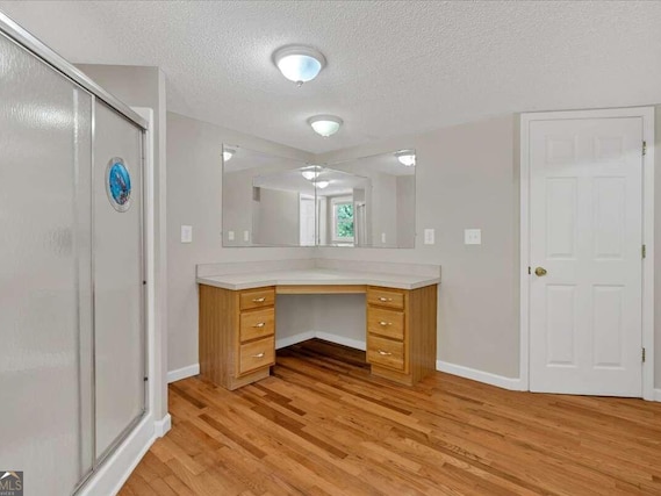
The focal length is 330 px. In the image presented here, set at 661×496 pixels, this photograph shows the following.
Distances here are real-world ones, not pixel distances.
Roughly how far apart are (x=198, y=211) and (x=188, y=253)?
0.36m

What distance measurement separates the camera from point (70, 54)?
175 cm

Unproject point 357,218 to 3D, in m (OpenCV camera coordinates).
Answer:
(0.29, -0.32, 3.67)

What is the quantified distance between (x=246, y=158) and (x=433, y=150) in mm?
1747

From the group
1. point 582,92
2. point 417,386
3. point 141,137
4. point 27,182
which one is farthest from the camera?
point 417,386

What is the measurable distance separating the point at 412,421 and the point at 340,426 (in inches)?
18.6

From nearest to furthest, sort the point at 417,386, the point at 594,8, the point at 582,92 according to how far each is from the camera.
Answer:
the point at 594,8 < the point at 582,92 < the point at 417,386

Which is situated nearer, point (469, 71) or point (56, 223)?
point (56, 223)

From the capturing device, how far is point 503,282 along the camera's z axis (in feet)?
8.90

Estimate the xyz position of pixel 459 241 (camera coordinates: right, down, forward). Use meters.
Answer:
(1.11, -0.06, 2.92)

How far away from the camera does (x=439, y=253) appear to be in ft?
9.96

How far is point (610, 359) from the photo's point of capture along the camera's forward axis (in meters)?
2.55

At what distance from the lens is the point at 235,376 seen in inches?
98.8

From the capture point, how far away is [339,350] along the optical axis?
11.7 feet

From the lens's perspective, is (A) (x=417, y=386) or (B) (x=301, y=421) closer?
(B) (x=301, y=421)

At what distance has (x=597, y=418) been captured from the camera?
224cm

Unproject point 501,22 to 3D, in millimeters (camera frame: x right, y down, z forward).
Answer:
(771, -1020, 1538)

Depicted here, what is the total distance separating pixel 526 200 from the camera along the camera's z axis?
8.71ft

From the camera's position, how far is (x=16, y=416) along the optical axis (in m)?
1.02

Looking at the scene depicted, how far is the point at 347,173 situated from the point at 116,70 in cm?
232

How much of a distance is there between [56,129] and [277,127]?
77.8 inches

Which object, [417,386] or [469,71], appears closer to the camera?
[469,71]

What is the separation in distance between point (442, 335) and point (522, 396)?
28.4 inches
